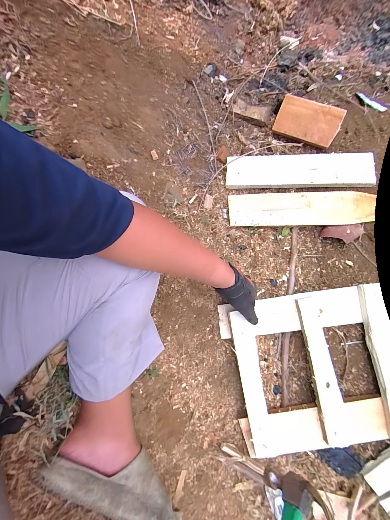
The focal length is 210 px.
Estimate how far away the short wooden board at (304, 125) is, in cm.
58.4
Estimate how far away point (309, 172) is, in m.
0.571
